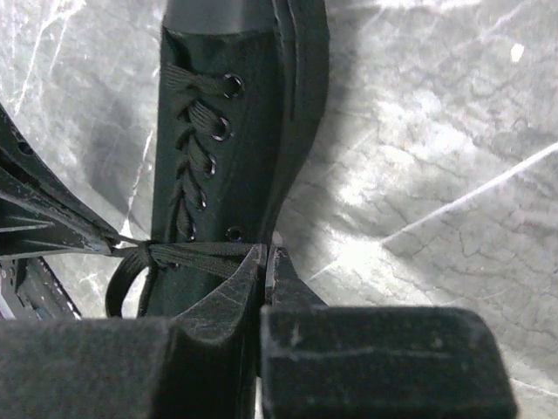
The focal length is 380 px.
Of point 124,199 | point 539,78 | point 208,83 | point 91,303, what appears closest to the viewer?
point 539,78

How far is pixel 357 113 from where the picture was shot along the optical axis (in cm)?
16.2

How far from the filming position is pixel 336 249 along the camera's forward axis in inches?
7.13

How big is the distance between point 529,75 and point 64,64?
1.051 ft

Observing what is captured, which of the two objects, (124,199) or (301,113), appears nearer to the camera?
(301,113)

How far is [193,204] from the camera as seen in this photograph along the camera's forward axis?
16.7 cm

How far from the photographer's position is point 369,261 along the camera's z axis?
0.564 ft

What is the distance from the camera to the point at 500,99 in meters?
0.130

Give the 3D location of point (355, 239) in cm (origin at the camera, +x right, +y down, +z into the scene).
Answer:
(3.5, 1.4, 17.4)

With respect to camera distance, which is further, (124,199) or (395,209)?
(124,199)

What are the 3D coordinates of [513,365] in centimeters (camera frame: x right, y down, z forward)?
(9.0, 6.0, 14.2)

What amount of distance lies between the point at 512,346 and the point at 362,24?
0.140 m

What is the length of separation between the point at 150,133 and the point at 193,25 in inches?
4.53

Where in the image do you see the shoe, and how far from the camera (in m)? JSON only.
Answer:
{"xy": [215, 140], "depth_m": 0.155}

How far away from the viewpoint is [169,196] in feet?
0.608

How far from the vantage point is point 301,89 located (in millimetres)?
147

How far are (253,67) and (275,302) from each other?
0.298 feet

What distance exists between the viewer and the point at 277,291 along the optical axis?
0.096 m
